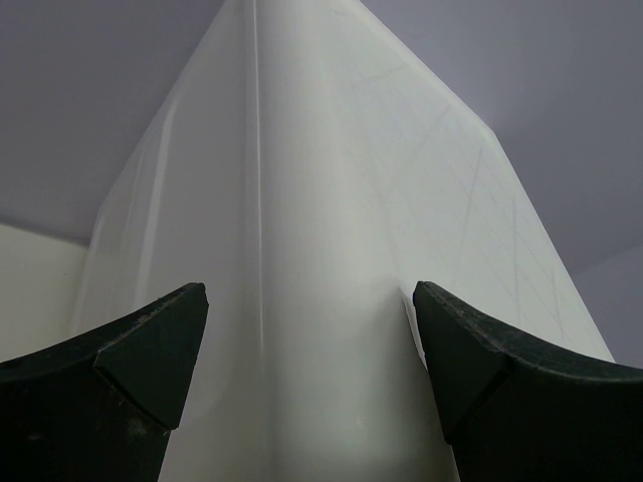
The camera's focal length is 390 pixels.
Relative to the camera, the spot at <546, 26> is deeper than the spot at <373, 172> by 20.7 centimeters.
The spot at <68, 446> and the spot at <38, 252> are 53.2 centimeters apart.
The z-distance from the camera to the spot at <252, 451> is 11.5 centimeters.
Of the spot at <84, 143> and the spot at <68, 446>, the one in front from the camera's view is the spot at <68, 446>.
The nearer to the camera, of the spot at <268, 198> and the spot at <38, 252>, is the spot at <268, 198>.
